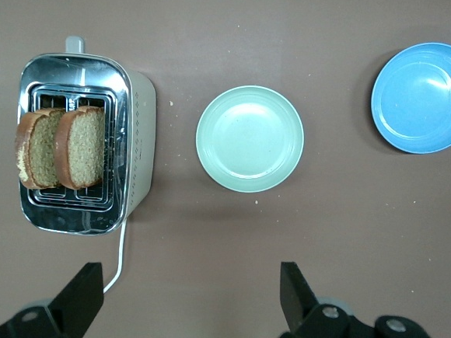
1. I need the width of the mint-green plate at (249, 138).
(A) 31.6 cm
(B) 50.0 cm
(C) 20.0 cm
(C)
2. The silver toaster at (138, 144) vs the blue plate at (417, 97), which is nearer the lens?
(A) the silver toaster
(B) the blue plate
(A)
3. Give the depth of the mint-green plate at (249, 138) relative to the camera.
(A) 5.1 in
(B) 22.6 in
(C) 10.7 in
(B)
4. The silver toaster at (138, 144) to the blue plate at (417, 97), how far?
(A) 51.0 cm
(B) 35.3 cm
(A)
